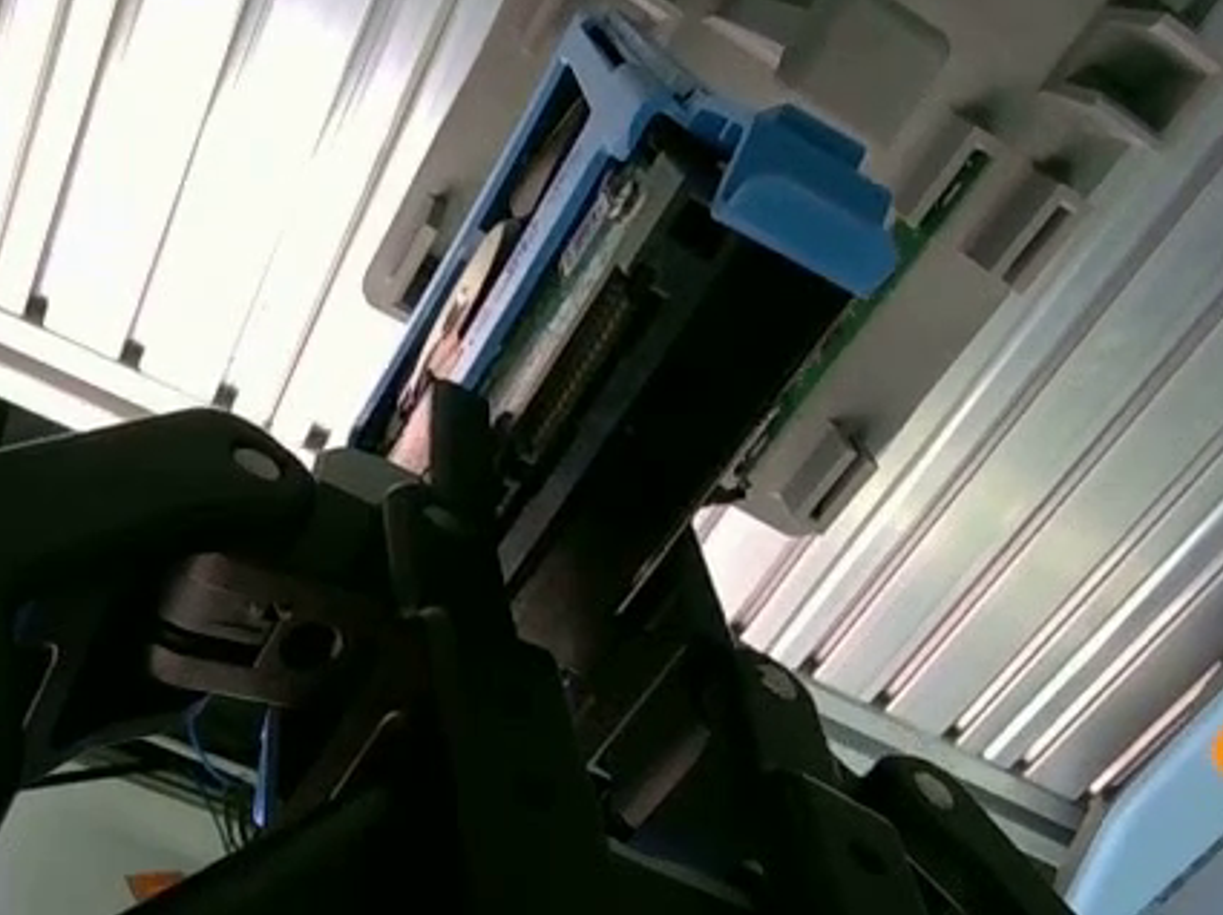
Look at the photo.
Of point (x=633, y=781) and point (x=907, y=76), point (x=633, y=781) is higher.
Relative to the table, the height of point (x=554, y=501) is 30 centimeters.
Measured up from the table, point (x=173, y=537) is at 34 centimeters.
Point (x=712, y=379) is 30 centimeters above the table.
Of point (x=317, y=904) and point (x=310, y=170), point (x=317, y=904) is higher.
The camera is 42 centimeters above the table.
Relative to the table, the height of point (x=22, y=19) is 0 centimeters.
